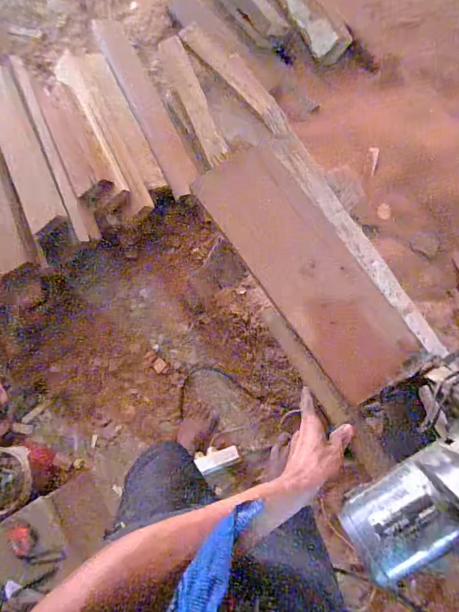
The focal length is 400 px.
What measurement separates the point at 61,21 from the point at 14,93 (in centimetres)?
68.6

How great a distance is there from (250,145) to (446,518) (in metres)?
0.554

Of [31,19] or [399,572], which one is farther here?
[31,19]

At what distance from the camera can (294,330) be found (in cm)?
58.9

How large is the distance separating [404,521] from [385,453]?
11.1 centimetres

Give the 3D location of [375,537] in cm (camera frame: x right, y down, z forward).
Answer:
(14.3, 22.5, 39.2)

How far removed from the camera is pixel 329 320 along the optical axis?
0.591 metres

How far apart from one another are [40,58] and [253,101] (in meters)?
1.440

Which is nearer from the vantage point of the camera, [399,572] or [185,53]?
[399,572]

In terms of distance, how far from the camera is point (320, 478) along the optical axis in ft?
1.480

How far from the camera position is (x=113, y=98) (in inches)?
59.54

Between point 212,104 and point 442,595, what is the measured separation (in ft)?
2.253

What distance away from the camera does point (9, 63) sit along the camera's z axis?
1.367 meters

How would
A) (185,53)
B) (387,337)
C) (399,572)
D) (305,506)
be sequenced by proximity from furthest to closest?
(185,53) → (387,337) → (305,506) → (399,572)

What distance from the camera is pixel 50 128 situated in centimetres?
134.9

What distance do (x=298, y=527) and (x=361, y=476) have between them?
12.1 cm

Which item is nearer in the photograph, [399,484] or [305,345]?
[399,484]

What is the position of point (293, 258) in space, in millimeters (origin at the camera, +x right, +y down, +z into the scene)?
(94, -71, 593)

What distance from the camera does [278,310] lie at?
59.6cm

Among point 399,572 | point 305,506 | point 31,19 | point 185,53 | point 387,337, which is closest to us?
point 399,572

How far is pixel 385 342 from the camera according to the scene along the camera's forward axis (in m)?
0.581

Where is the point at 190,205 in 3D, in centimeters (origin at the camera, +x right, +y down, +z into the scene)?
(-5.5, -14.5, 57.8)

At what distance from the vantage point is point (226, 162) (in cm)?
62.8
